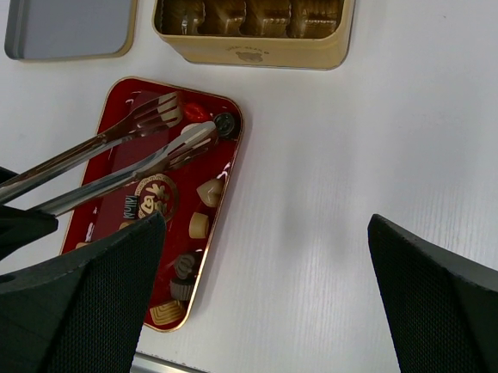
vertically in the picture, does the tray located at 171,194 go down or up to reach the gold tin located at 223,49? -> up
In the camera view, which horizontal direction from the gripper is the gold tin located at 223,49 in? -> left
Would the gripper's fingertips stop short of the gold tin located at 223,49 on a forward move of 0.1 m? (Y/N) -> Y
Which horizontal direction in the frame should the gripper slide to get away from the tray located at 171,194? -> right
